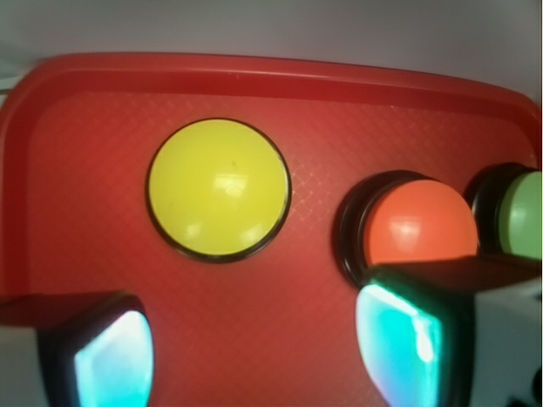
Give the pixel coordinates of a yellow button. (219, 187)
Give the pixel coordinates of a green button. (519, 214)
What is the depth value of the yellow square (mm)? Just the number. No yellow square visible
